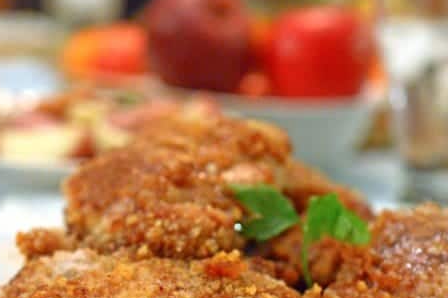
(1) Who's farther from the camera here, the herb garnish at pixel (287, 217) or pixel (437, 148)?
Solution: Pixel (437, 148) is farther.
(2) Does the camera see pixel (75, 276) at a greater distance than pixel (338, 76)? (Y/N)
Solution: N
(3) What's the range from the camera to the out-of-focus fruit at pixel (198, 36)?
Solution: 85.3 centimeters, roughly.
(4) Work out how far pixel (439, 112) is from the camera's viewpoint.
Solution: Close to 76.7 centimeters.
